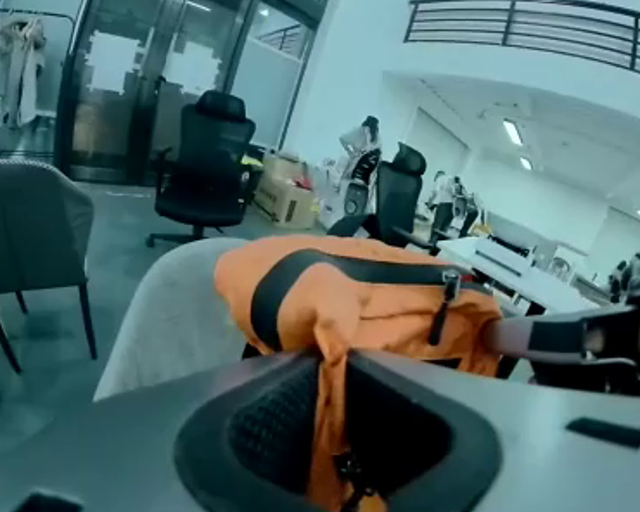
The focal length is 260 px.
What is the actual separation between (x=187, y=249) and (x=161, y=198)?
1.254 meters

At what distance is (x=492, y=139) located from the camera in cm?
452.3

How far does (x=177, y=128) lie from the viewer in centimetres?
244.2

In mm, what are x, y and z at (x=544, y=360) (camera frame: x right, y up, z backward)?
(149, -76, -142)

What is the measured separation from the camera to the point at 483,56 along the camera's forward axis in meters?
2.301

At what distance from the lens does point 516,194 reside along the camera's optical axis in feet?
14.509

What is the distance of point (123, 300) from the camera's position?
120.6 centimetres

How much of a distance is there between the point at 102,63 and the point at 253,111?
1.775 metres

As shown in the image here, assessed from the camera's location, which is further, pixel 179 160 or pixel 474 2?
pixel 474 2

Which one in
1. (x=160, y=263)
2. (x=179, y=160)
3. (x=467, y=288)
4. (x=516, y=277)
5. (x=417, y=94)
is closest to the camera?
(x=467, y=288)

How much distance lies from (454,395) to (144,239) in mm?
2158

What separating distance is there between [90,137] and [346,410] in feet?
10.504

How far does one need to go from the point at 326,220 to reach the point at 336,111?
4.881 ft

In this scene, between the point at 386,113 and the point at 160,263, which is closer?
the point at 160,263

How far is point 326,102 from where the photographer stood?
9.870ft

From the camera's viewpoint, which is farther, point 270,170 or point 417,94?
point 417,94

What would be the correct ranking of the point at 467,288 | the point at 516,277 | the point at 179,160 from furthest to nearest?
the point at 179,160 → the point at 516,277 → the point at 467,288

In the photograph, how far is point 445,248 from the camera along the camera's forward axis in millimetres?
1066

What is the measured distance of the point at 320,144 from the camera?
3.278m

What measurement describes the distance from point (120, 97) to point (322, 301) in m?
3.115

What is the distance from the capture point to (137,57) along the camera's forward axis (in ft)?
6.018

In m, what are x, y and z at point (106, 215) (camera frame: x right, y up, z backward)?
(-1.789, 0.289, -1.830)

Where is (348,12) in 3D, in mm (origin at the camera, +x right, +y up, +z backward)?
(360, 3089, -2496)
